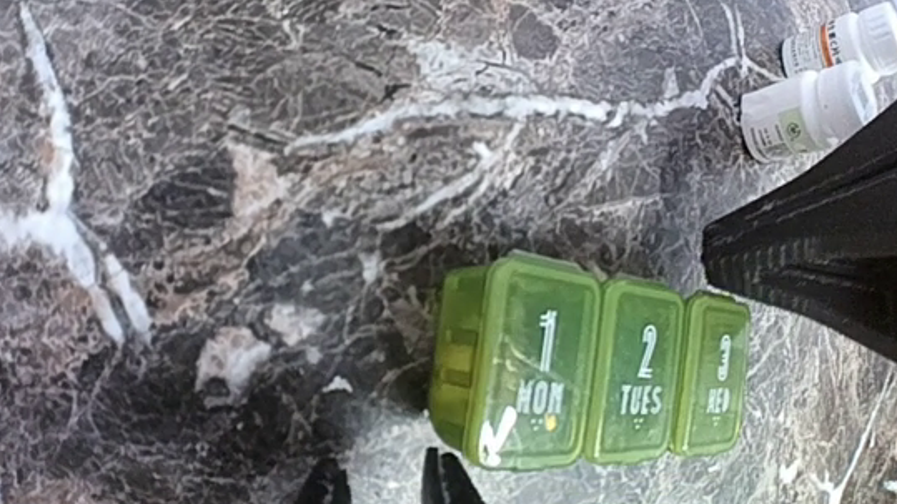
L/R offset to the green pill organizer located at (x=561, y=365) from the tips? Answer: 3.3 cm to the right
My fingers vs the white pill bottle located at (x=861, y=44): how far apart, left to right? Answer: 19.8 cm to the right
What up/down adjustment of the end effector, in its own frame, centers it on the green pill organizer located at (x=561, y=365)? Answer: 1.2 cm up
remaining gripper advance to the white pill bottle located at (x=861, y=44)? Answer: About 11.9 cm
